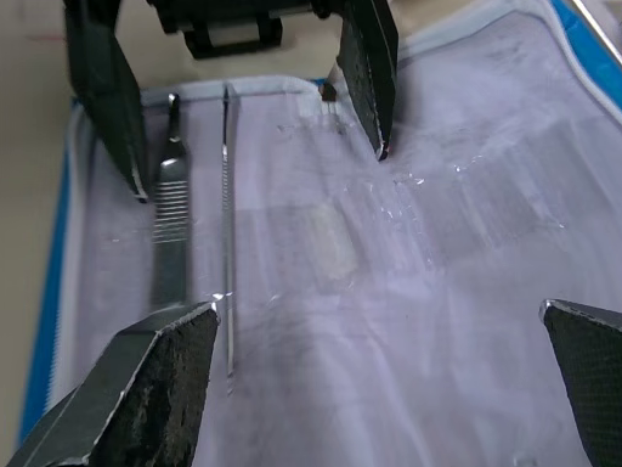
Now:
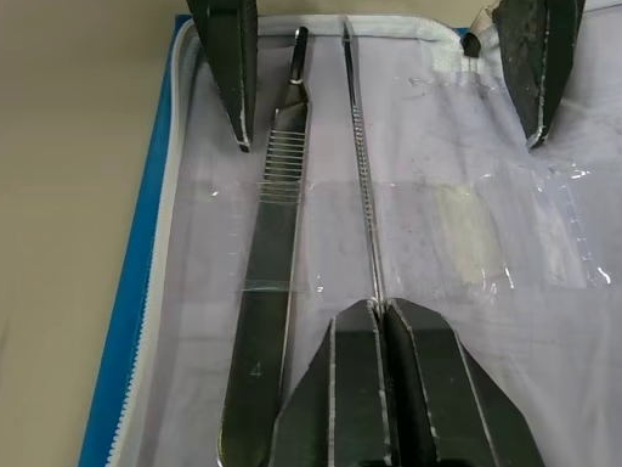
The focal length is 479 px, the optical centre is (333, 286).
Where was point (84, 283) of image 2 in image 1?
[8, 338]
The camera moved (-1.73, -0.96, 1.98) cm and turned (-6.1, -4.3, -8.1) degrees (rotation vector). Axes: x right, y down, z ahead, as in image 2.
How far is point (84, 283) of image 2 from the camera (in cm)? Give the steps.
Same point in image 1: (8, 338)
Lens distortion: small
Corrected for the turn = (8, 338) rotated by (6.1, 4.3, 8.1) degrees = (58, 244)
Shift in y = 244 - 283 = -39 px
Pixels from centre = 244 - 286 = -42 px
Depth = (focal length × move down - pixels from centre × move ahead) / shift = (479 × (-0.96) - (-42) × 1.98) / (-39) = (-459.84 - (-83.16)) / (-39) = -376.68 / (-39) = 9.7 cm
